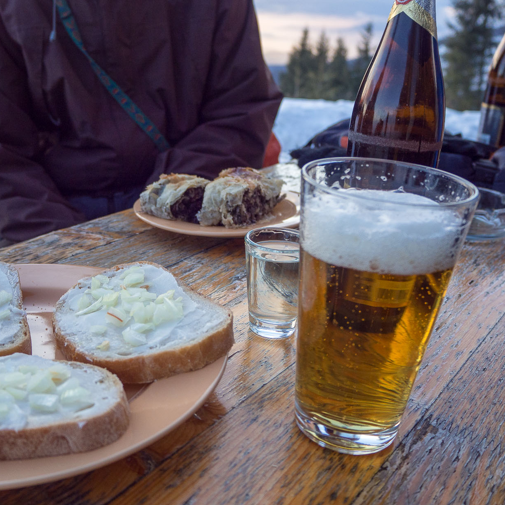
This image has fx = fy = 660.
distant one of the plate with pastry at pixel (218,204), the glass of beer at pixel (371,292) = plate with pastry
the glass ashtray distance from viewpoint (cm) = 68.2
less depth (the pastry slice at pixel (238,197) vs the surface at (156,80)) = pastry slice at pixel (238,197)
more distant of the surface at (100,7) / the surface at (431,72) = surface at (100,7)
